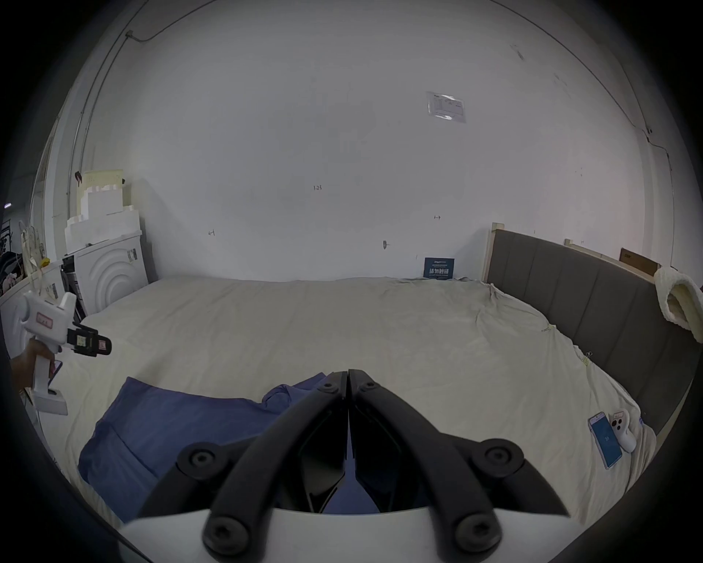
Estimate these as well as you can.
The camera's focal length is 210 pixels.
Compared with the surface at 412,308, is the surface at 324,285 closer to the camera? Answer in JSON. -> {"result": false}
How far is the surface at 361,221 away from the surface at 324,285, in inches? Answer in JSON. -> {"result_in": 14}
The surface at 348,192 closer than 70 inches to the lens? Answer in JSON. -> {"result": true}
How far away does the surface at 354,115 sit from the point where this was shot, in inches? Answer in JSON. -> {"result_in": 32}
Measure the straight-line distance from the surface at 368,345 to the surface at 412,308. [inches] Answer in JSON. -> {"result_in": 11}
